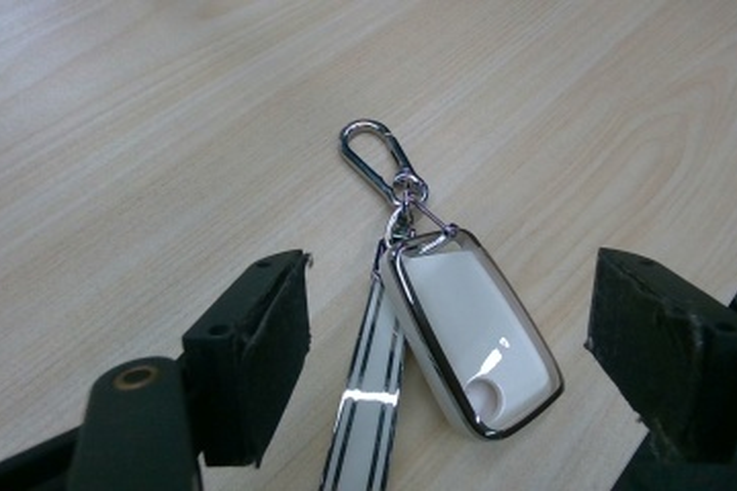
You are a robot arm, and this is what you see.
Which is the shorter object by length in real life, the carabiner or the white key fob? carabiner
With the carabiner as the fixed target, is the white key fob moved down or up in the image? up
